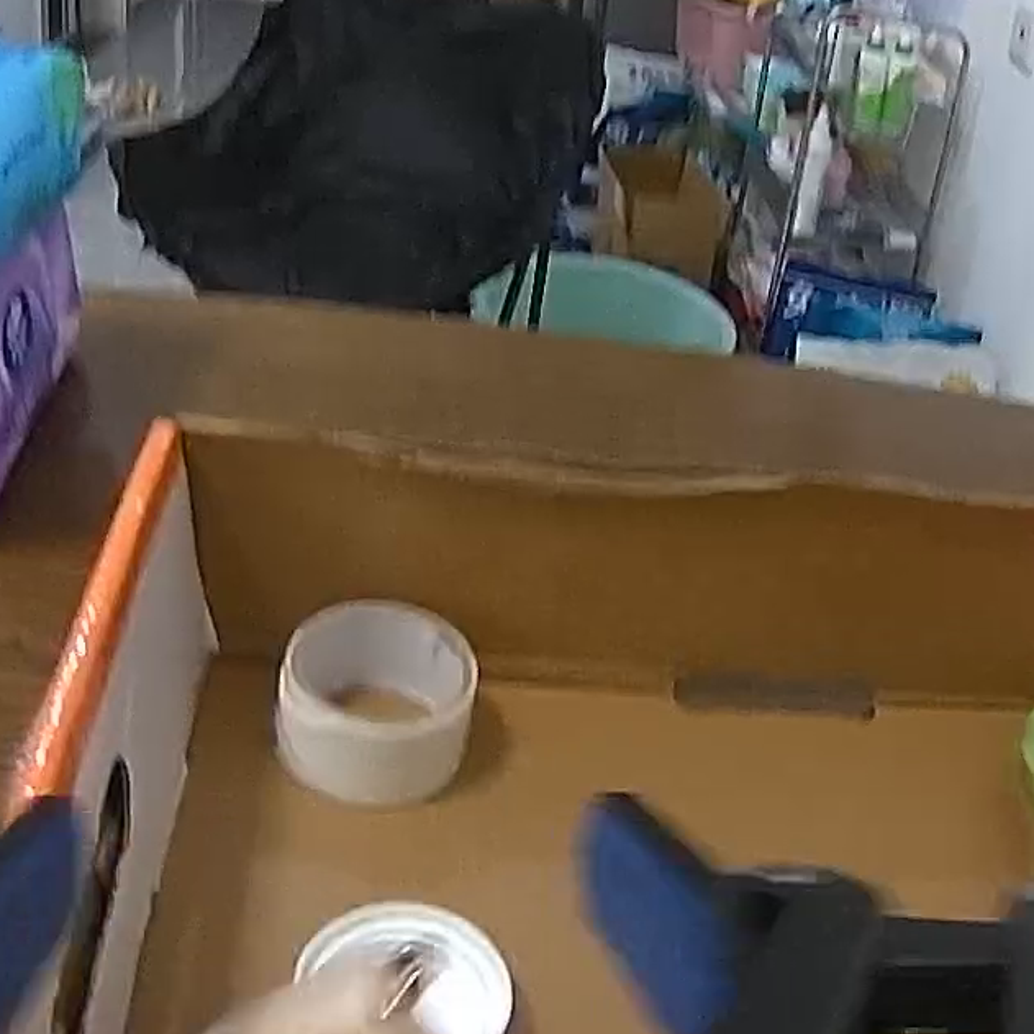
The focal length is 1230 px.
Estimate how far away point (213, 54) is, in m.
3.566
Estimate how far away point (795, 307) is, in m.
1.760
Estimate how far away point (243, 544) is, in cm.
29.8
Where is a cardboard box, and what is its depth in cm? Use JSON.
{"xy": [657, 204], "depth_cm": 205.5}
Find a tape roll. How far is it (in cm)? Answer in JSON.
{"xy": [376, 677], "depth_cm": 30.0}
